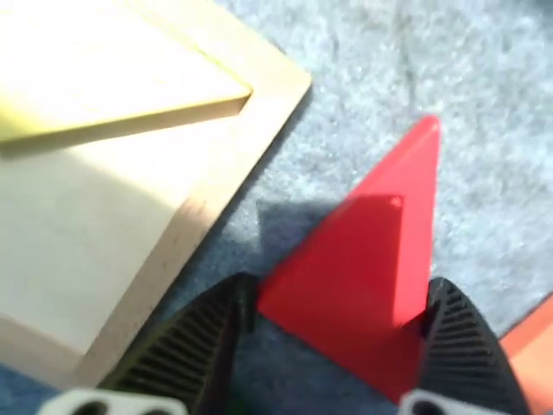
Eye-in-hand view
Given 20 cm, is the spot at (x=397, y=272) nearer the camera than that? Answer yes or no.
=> yes
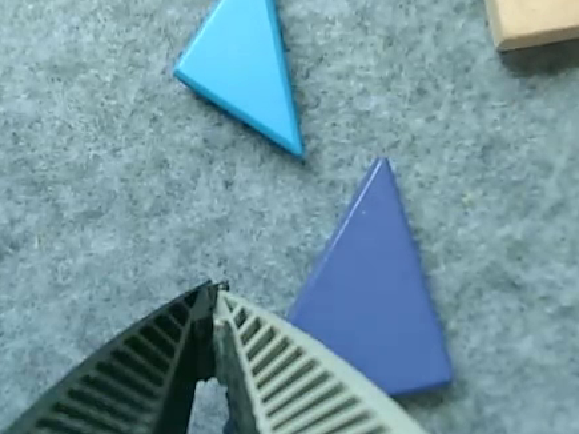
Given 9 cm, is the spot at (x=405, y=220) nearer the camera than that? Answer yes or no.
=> no
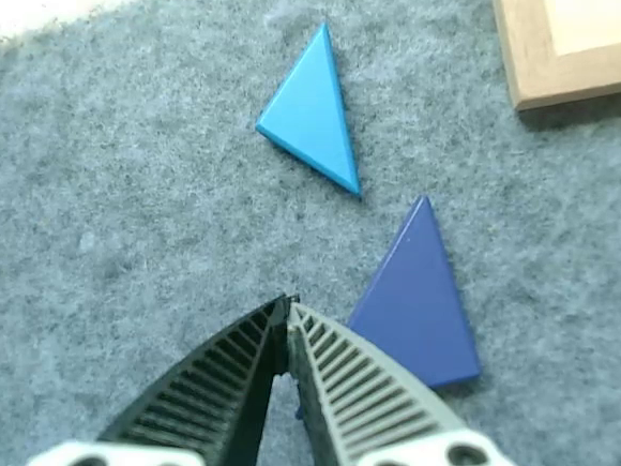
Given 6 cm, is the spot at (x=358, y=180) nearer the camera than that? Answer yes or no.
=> no
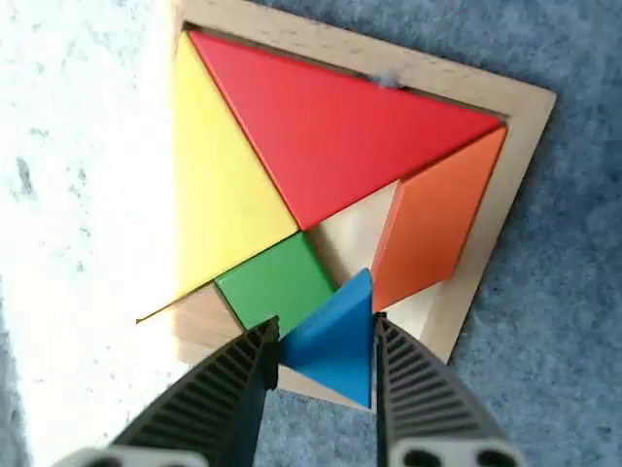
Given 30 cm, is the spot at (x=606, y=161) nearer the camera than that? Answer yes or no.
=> yes
